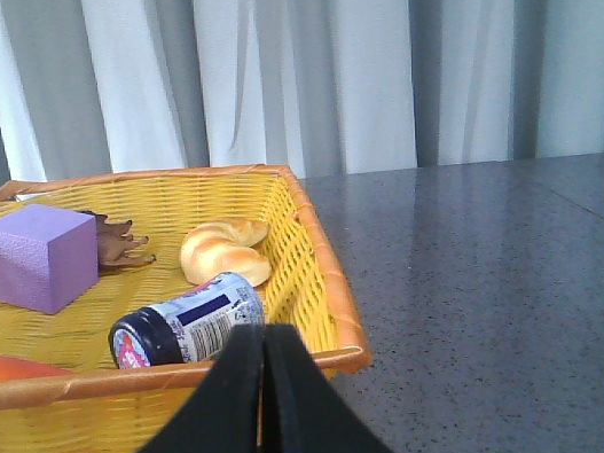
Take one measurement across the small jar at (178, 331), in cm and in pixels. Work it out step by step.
Actual size ≈ 9.0 cm
Endpoints: (114, 359), (259, 297)
Size in pixels = √((259 - 114)² + (359 - 297)²) = 158 px
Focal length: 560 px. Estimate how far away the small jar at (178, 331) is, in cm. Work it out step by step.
Depth = focal length · actual size / size in pixels = 560 · 9.0 / 158 = 31.9 cm
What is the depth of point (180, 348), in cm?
30.3
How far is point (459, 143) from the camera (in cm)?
75.3
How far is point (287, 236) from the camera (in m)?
0.443
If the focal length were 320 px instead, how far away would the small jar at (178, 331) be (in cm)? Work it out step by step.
Depth = focal length · actual size / size in pixels = 320 · 9.0 / 158 = 18.2 cm
